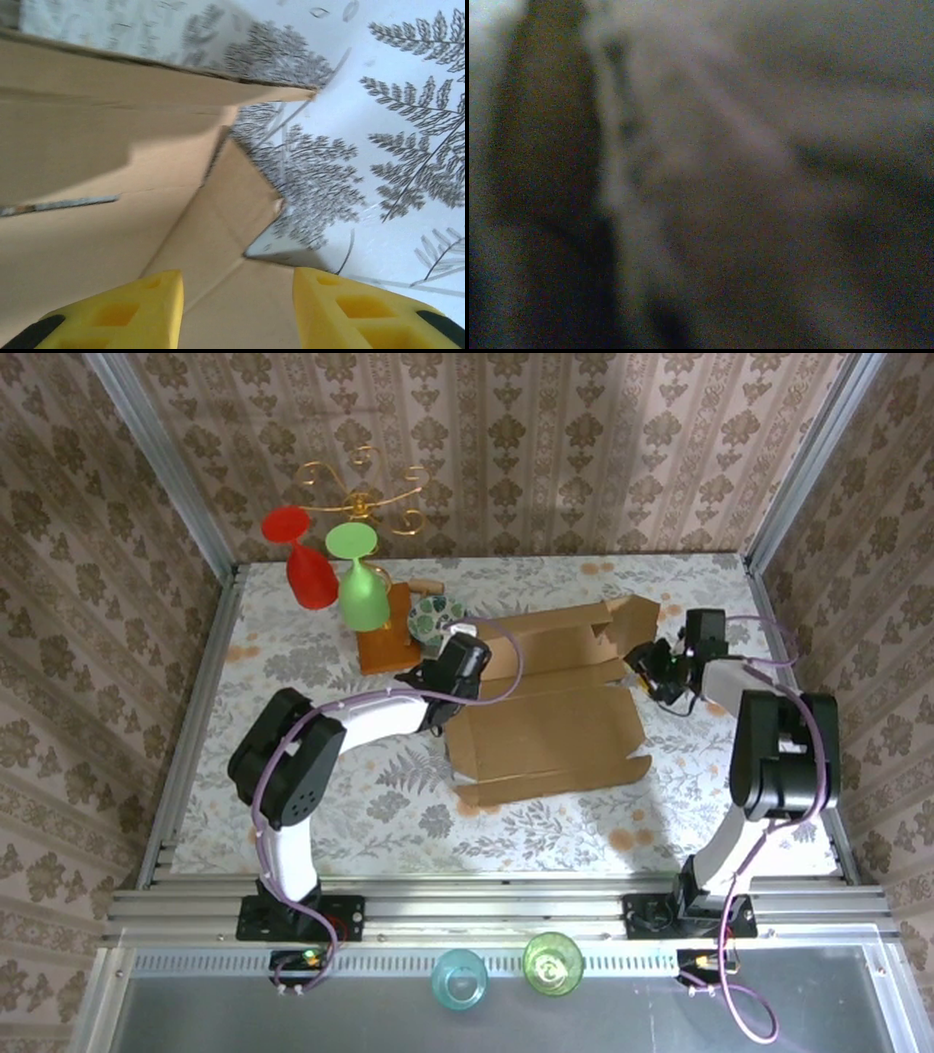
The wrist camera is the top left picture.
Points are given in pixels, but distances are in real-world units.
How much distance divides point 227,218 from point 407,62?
0.372 ft

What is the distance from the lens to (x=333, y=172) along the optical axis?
0.393 feet

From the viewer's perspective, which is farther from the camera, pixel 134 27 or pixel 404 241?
pixel 134 27

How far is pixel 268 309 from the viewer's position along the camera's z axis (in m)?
0.160

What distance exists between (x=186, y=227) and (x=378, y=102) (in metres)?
0.137

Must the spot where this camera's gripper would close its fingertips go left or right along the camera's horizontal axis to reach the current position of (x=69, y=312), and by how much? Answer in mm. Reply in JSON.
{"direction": "left", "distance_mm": 40}

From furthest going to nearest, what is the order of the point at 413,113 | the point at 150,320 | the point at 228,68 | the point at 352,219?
1. the point at 228,68
2. the point at 352,219
3. the point at 413,113
4. the point at 150,320

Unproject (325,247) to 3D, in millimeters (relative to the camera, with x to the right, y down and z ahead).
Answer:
(42, 34, 130)

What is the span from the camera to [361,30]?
0.102m

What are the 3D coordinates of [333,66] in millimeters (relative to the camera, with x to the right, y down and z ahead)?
(39, -42, 111)

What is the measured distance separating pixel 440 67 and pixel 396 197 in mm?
46

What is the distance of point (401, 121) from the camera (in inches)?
3.92

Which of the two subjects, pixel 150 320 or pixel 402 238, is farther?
pixel 402 238

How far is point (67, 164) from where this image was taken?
0.106 meters

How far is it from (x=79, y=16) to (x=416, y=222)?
0.909 ft

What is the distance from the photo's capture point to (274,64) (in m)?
0.127

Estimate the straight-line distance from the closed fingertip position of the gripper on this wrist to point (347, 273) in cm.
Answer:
5.9

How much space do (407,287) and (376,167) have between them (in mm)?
49

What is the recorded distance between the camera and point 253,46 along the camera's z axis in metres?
0.132

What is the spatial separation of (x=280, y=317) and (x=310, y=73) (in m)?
0.127

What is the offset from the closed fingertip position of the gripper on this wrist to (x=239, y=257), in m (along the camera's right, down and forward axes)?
(0.002, 0.013, 0.072)

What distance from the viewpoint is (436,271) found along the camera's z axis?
0.102m

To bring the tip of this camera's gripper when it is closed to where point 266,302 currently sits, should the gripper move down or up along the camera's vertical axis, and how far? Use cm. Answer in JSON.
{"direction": "down", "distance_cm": 3.7}

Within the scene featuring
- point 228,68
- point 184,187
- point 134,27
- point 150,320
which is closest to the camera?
point 150,320

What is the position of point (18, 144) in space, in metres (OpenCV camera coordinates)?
(-0.069, -0.009, 0.089)

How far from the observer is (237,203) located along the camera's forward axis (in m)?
0.157

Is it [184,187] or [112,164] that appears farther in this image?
[184,187]
